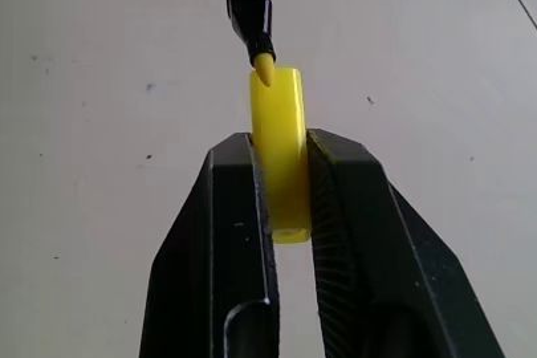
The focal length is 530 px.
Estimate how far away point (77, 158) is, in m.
0.210
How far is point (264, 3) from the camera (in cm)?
10.4
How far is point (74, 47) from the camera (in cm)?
23.8
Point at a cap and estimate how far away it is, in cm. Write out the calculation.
Location: (279, 153)
Edge pixels: (275, 68), (286, 243)
Size in the image = √((286 - 275)² + (243 - 68)²) = 175 px
Actual size ≈ 3.2 cm
Distance from the camera = focal length × actual size / size in the image = 530 × 3.2 / 175 = 9.7 cm
